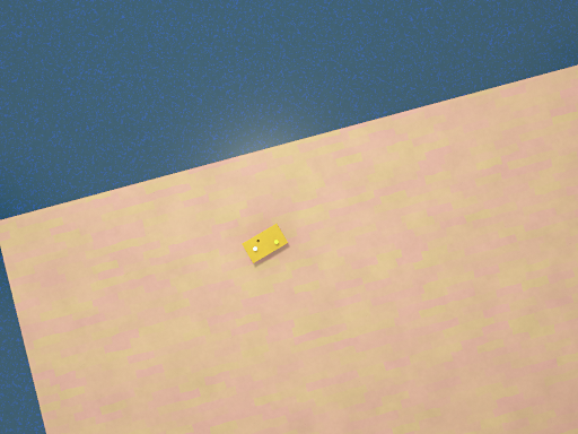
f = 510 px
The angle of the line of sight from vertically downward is 2 degrees.
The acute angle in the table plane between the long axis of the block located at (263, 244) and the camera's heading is 59 degrees.
